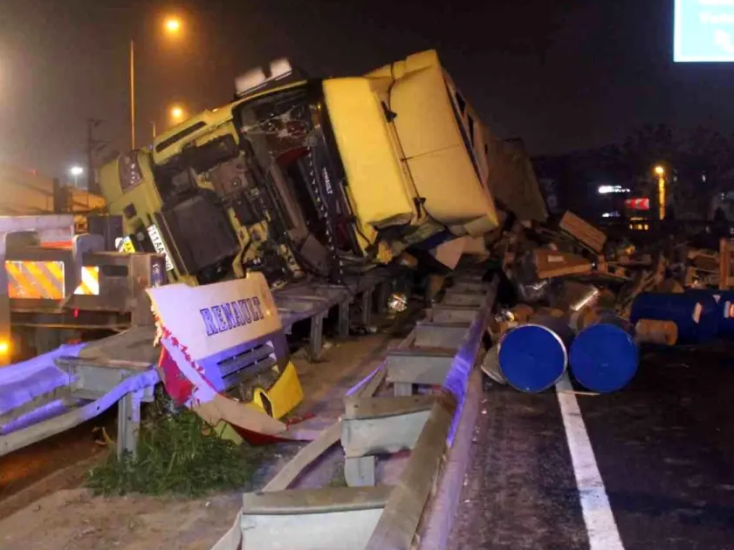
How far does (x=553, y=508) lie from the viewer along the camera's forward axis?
17.1 feet

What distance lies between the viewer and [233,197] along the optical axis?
1053 cm

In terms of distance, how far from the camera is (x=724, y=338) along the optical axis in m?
11.4

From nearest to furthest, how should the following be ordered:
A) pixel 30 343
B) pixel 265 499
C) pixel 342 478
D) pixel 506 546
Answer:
pixel 265 499, pixel 506 546, pixel 342 478, pixel 30 343

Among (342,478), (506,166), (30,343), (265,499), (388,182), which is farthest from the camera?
(506,166)

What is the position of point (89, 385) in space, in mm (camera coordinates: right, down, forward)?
(-1617, 646, 5449)

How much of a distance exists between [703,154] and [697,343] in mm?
70881

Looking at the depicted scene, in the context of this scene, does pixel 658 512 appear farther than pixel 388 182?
No

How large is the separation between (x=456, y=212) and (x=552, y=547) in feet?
20.4

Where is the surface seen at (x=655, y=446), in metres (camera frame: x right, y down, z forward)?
(2.07, 1.24, 6.50)

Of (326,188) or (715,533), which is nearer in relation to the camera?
(715,533)

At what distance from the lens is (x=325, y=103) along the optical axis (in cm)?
1006

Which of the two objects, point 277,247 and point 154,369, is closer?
point 154,369

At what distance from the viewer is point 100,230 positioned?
7.75 meters

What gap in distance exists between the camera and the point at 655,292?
42.2ft

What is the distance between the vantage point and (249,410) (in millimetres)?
6123

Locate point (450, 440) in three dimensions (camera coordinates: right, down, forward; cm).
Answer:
(49, 97, 535)

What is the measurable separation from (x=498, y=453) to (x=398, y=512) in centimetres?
330

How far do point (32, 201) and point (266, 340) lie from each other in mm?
7709

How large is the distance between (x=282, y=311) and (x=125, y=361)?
9.91 ft

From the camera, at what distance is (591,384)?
8.34 meters

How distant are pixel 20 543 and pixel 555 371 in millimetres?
4850

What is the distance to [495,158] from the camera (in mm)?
18687
